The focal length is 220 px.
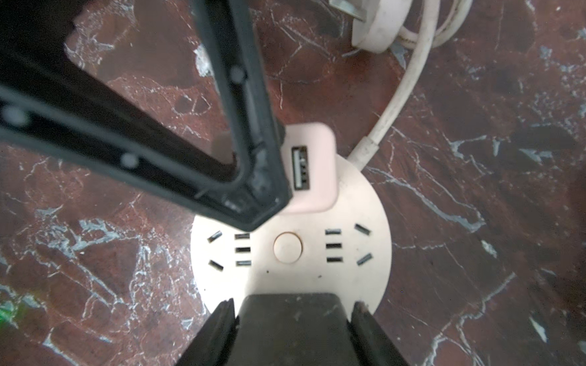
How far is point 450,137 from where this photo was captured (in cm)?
13.5

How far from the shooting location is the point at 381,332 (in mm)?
74

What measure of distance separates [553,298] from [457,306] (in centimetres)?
5.2

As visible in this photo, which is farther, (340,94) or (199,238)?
(340,94)

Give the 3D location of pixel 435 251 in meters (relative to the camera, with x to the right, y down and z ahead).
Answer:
(0.085, 0.038, 0.134)

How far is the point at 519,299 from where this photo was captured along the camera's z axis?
13.0 centimetres

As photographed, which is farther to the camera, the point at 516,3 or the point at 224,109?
the point at 516,3

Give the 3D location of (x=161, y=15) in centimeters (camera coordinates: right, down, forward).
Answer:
(-8.9, -10.6, 15.1)

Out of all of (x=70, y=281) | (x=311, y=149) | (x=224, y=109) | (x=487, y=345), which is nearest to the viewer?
(x=224, y=109)

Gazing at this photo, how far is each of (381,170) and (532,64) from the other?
103 millimetres

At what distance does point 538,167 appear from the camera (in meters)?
0.13

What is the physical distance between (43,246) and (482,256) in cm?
28.6

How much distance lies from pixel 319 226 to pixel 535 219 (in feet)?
0.42

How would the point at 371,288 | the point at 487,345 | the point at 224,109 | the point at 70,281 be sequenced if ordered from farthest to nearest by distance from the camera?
the point at 70,281 > the point at 487,345 > the point at 371,288 > the point at 224,109

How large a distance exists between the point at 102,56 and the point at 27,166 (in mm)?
90

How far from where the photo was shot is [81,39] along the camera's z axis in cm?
15.5

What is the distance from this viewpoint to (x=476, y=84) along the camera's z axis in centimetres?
13.5

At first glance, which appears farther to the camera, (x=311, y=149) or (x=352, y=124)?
(x=352, y=124)

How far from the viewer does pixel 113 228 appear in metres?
0.15

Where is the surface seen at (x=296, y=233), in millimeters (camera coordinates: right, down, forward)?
(2, 23, 110)

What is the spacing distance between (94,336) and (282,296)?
145 mm

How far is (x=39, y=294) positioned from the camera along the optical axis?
152 millimetres

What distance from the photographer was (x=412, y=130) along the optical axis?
0.14 m
